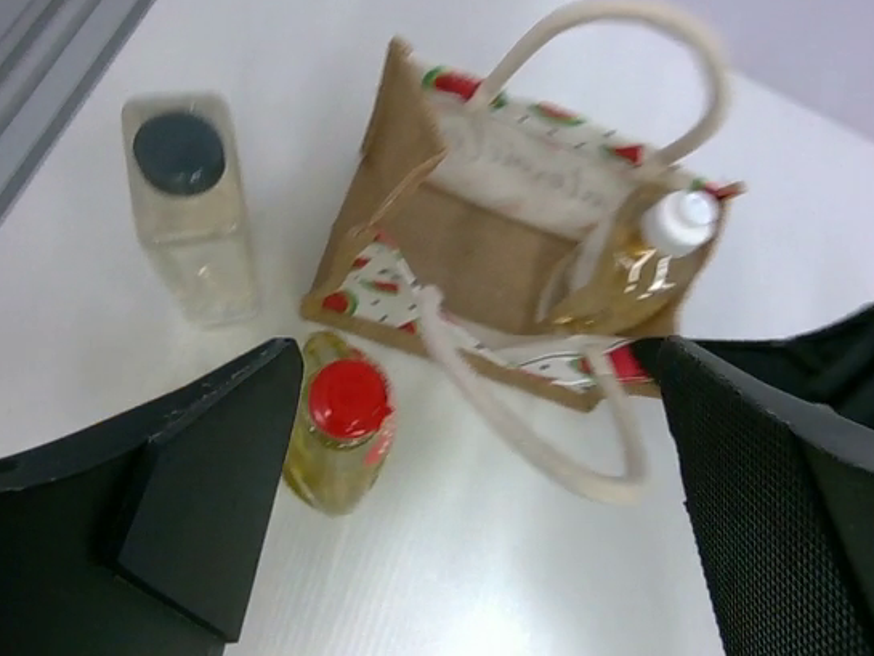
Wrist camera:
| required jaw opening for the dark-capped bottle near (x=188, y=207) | 4.6 cm |
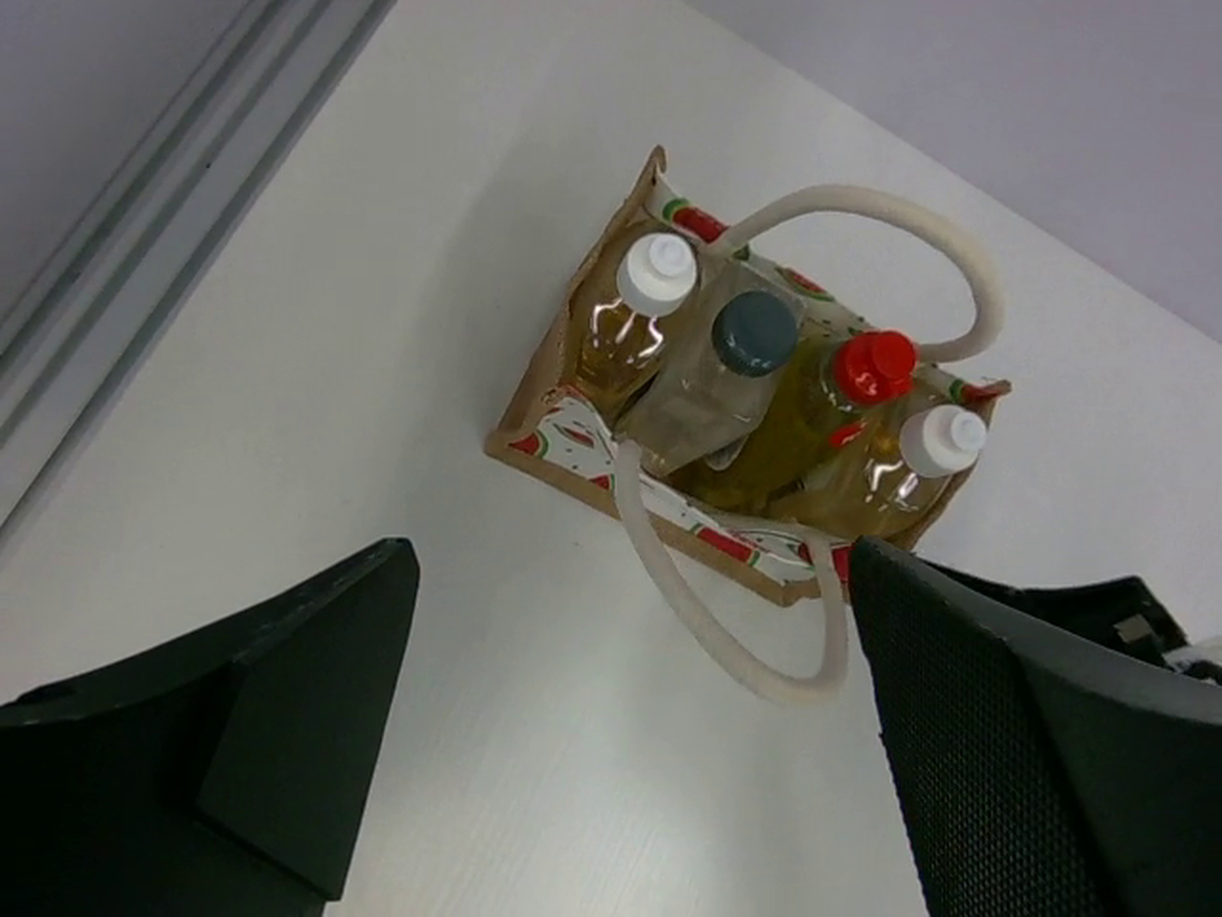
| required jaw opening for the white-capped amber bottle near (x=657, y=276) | 4.8 cm |
